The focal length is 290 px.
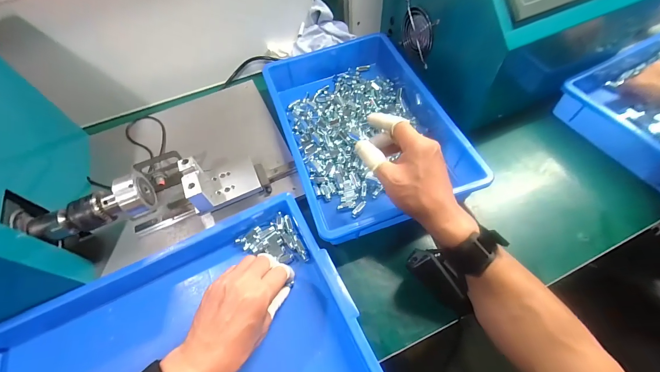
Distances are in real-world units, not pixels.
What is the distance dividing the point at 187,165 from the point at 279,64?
269 millimetres

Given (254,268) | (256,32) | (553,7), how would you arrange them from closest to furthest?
(254,268) → (553,7) → (256,32)

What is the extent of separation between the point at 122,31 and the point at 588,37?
2.568 ft

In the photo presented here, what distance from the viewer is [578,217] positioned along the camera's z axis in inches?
16.64

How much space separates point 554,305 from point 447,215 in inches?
5.50

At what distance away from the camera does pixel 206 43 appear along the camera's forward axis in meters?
0.552

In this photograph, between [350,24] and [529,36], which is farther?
[350,24]

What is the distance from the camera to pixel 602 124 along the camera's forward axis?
43.6 cm

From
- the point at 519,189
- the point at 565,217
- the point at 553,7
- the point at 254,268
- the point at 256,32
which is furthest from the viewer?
the point at 256,32

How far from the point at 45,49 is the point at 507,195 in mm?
755

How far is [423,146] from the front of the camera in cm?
31.8

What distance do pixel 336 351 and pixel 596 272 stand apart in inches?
23.71

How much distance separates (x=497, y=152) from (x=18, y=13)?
73.8 cm

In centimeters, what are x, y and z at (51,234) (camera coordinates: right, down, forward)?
(-32.3, 5.7, 33.9)

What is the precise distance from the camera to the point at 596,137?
45.6 cm

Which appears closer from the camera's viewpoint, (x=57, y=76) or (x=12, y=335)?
(x=12, y=335)

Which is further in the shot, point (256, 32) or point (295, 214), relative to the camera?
point (256, 32)

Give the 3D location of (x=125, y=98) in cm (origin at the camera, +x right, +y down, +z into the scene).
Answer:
(-38.0, -16.3, 54.2)

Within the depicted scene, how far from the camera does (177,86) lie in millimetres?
575

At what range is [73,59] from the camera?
47.0 cm

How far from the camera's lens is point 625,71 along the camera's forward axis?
1.764ft

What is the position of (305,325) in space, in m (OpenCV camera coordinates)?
(-0.030, 0.172, 0.359)

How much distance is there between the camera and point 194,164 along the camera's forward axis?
0.385m
